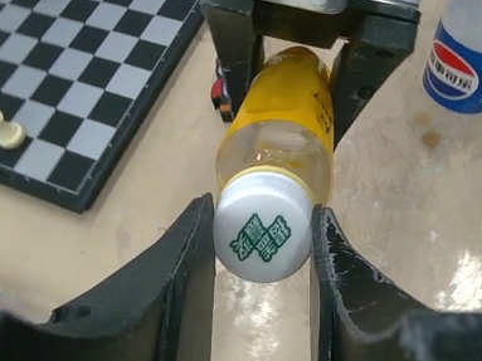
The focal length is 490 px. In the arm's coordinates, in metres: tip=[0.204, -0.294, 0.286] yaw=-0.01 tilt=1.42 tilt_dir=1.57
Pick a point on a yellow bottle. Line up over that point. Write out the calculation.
Yellow bottle: pixel (274, 154)
Going straight down, the gripper lands at: (262, 213)
Offset right in the picture ≈ 0.004 m
Offset up in the picture ≈ 0.020 m
Picture right, in the arm's axes = (cos(yaw), sin(yaw)) = (cos(-0.01), sin(-0.01)) = (1.000, -0.010)
Picture up, in the arm's axes = (-sin(yaw), cos(yaw)) = (0.010, 1.000)
Move = offset right * picture right + offset up * picture up = 0.004 * (1.000, -0.010) + 0.020 * (0.010, 1.000) = (0.004, 0.020) m
Goal = tip + move = (0.204, -0.294) + (0.004, 0.020) = (0.208, -0.274) m
Length of the move = sqrt(0.004^2 + 0.020^2) = 0.02040 m
Lined up to begin with (within 0.02 m)? 0.02040 >= 0.02, so no
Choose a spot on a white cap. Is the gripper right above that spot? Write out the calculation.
White cap: pixel (263, 210)
Going straight down, the gripper lands at: (262, 213)
Offset right in the picture ≈ 0.002 m
Offset up in the picture ≈ -0.006 m
Picture right, in the arm's axes = (cos(yaw), sin(yaw)) = (cos(-0.01), sin(-0.01)) = (1.000, -0.010)
Picture up, in the arm's axes = (-sin(yaw), cos(yaw)) = (0.010, 1.000)
Move = offset right * picture right + offset up * picture up = 0.002 * (1.000, -0.010) + (-0.006) * (0.010, 1.000) = (0.002, -0.006) m
Goal = tip + move = (0.204, -0.294) + (0.002, -0.006) = (0.206, -0.300) m
Length of the move = sqrt(0.002^2 + (-0.006)^2) = 0.006 m
Lined up (within 0.02 m)? 0.006 < 0.02, so yes
